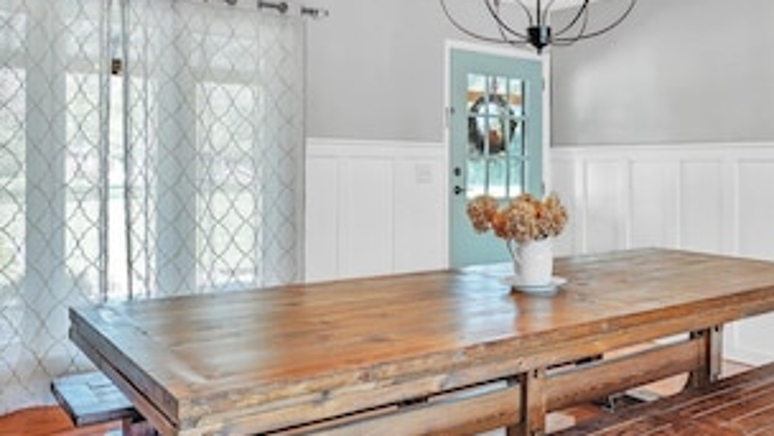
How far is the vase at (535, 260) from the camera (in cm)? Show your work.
Edge pixels: (532, 239), (532, 288)
Actual size: about 16.5 cm
Size in the image = 288 - 239 = 49 px
Focal length: about 730 px
Distance from the camera = focal length * actual size / size in the image = 730 * 16.5 / 49 = 245.8 cm
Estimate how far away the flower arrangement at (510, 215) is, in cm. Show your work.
Edge pixels: (465, 215), (568, 214)
Actual size: about 33.8 cm
Size in the image = sqrt((568 - 465)^2 + (215 - 214)^2) = 103 px
Distance from the camera = focal length * actual size / size in the image = 730 * 33.8 / 103 = 239.6 cm
